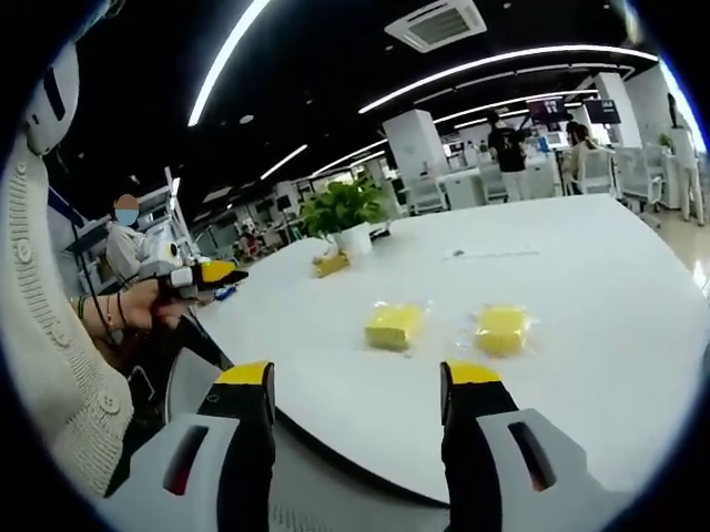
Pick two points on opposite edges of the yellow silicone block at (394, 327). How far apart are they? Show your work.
Actual span ≈ 9.8 cm
Opposite edges: (366, 327), (421, 327)
Span in pixels = 421 − 366 = 55 px
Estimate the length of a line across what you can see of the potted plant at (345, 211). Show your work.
Actual span ≈ 26.5 cm
Opposite edges: (311, 198), (372, 222)
Span in pixels = √((372 − 311)² + (222 − 198)²) = 66 px
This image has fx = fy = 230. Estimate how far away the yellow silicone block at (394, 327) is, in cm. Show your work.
Distance from the camera = focal length × actual span ÷ span in pixels = 230 × 9.8 ÷ 55 = 41.0 cm
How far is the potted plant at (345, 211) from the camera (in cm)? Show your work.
Distance from the camera = focal length × actual span ÷ span in pixels = 230 × 26.5 ÷ 66 = 92.3 cm
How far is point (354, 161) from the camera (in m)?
5.607
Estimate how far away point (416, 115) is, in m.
4.862
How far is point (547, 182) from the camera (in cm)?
211.6
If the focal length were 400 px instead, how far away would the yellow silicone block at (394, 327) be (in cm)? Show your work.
Distance from the camera = focal length × actual span ÷ span in pixels = 400 × 9.8 ÷ 55 = 71.3 cm
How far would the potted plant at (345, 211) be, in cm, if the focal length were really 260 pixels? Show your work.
Distance from the camera = focal length × actual span ÷ span in pixels = 260 × 26.5 ÷ 66 = 104.4 cm
